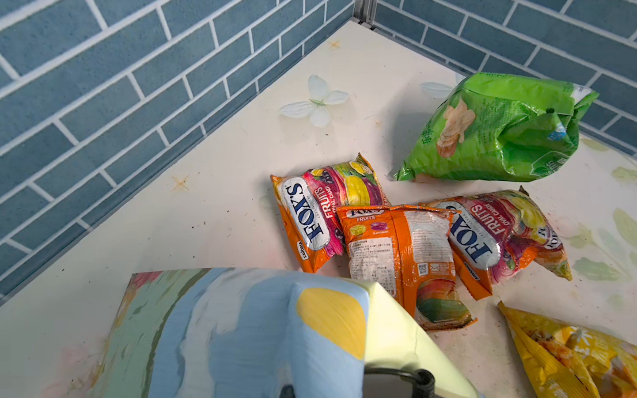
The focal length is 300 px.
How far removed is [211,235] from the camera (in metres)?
0.385

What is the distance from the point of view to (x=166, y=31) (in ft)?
1.178

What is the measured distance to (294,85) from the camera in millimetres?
536

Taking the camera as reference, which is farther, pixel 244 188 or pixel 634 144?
pixel 634 144

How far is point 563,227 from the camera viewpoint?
1.367ft

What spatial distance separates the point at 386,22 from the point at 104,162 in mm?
608

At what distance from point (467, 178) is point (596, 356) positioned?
20.0 centimetres

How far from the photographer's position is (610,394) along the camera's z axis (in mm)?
283

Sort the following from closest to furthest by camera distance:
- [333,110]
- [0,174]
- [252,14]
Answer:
1. [0,174]
2. [252,14]
3. [333,110]

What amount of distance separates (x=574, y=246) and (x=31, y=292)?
688 millimetres

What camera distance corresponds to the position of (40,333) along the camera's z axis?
0.312 meters

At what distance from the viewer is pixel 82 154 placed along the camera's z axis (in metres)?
0.346

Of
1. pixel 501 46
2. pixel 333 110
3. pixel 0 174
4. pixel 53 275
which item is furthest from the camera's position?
pixel 501 46

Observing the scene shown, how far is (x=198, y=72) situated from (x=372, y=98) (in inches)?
11.04

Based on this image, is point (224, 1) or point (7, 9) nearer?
point (7, 9)

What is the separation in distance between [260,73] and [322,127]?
0.153 meters

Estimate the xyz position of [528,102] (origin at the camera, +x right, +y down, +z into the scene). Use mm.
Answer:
(228, -96, 354)

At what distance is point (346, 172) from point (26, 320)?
424mm

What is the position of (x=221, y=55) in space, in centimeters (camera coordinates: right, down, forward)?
(-14.4, -19.2, 44.1)

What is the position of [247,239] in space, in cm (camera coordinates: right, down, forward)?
(-9.6, 5.2, 38.4)

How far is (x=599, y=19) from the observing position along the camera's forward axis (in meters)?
0.474

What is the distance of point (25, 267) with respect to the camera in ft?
1.159

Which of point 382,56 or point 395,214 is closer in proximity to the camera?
point 395,214
